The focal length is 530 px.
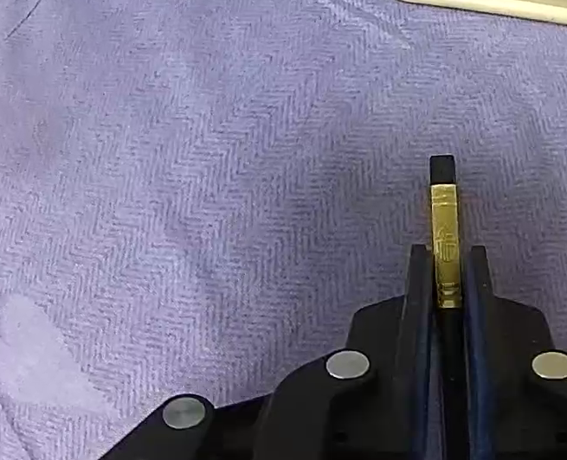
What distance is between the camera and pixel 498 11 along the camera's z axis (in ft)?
0.510

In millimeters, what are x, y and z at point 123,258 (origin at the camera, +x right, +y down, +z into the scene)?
(-44, 9, 141)

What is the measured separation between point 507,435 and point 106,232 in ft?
0.375

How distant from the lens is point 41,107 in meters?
0.161

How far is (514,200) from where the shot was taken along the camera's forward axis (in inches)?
5.30

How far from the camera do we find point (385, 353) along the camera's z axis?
0.290 ft

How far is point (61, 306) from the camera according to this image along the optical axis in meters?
0.138

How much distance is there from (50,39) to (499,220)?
16.1 cm

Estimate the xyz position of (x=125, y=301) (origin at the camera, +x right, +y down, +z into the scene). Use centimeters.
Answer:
(-4.3, 2.0, 13.7)

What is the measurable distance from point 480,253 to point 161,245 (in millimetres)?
81

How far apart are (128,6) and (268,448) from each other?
0.156 meters

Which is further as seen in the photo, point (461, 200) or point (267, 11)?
point (267, 11)

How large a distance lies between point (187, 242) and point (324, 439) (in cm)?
8.1

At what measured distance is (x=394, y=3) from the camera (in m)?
0.163

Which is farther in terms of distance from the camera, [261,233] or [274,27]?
[274,27]

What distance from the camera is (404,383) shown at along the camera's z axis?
0.080 metres

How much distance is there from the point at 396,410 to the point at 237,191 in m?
0.083

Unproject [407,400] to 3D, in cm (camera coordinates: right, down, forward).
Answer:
(1.7, 2.6, 7.7)

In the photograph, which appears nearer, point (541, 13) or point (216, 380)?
point (216, 380)

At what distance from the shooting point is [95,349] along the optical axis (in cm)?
13.3

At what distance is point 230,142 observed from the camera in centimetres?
15.0
